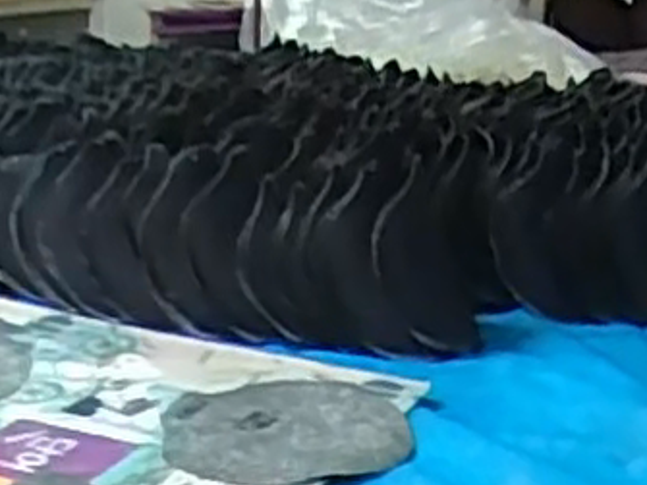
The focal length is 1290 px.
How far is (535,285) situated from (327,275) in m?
0.20

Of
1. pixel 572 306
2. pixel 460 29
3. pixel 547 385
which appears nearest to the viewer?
pixel 547 385

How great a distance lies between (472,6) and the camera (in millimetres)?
2155

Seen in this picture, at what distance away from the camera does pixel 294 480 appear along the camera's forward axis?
71.0 cm

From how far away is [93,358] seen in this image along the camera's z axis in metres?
0.89

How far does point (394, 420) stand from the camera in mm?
798

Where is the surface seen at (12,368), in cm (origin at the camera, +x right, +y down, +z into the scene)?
(-20.9, 8.4, 87.0)

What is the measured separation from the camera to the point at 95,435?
77.3 cm

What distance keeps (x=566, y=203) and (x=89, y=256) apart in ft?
1.27

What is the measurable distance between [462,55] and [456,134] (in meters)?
0.88

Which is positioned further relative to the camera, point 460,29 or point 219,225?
point 460,29

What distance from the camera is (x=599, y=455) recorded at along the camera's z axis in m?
0.78

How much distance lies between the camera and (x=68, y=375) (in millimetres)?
864

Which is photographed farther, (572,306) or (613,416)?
(572,306)

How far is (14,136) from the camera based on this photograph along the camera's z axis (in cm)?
111.2

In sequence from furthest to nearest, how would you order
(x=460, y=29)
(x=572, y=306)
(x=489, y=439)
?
(x=460, y=29)
(x=572, y=306)
(x=489, y=439)

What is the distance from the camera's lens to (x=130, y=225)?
962 mm

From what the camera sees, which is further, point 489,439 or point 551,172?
point 551,172

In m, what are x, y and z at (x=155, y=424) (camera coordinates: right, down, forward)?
(-0.103, 0.111, 0.791)

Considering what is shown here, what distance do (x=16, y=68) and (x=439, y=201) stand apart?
2.269 ft

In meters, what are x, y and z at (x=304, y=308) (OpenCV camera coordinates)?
(-0.014, 0.047, 0.919)

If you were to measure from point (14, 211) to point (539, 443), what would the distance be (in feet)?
1.50

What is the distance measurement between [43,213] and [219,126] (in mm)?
165
